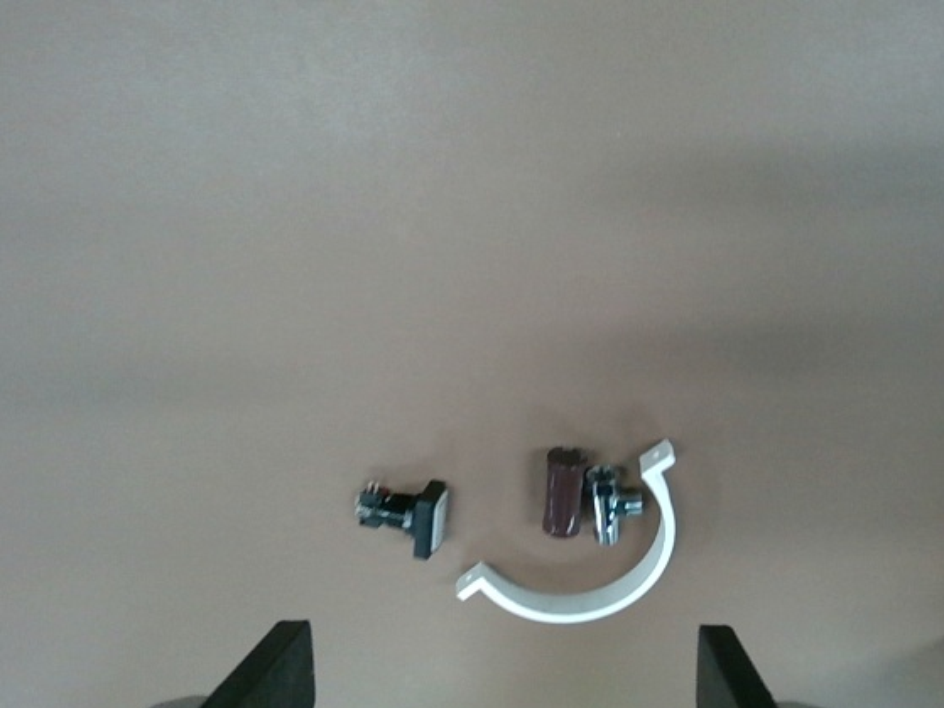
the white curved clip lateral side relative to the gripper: right
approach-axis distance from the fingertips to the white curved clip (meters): 0.34
